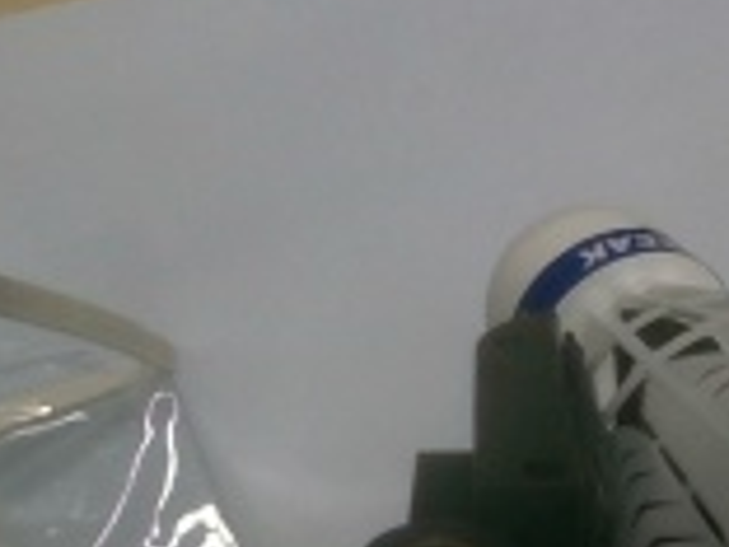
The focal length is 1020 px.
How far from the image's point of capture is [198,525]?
33.2 centimetres

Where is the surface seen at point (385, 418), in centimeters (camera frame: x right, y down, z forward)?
(0.8, 5.1, 35.5)

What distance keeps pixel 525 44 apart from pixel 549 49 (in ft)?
0.033

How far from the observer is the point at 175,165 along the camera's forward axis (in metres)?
0.384

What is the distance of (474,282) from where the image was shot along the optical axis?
0.379 m

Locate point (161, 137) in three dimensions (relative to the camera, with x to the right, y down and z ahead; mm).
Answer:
(-73, -49, 388)

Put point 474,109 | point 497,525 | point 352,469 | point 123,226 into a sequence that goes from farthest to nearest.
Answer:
1. point 474,109
2. point 123,226
3. point 352,469
4. point 497,525

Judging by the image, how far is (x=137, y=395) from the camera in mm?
345

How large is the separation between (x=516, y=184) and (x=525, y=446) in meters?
0.319

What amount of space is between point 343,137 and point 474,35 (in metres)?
0.075

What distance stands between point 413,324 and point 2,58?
179 millimetres

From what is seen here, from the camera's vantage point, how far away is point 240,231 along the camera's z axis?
0.377 metres

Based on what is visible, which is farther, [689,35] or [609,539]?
[689,35]

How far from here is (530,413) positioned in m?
0.091

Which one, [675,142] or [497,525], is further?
[675,142]

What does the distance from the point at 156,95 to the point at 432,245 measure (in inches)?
4.59

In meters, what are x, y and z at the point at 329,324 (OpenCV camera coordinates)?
(-0.011, 0.019, 0.366)

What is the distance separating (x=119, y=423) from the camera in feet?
1.117

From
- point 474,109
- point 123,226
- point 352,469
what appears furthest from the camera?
point 474,109

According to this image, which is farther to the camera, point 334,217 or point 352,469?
point 334,217

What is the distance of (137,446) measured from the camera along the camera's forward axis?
0.339 m

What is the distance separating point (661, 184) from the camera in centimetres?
40.6

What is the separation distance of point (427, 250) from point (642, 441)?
0.286 meters
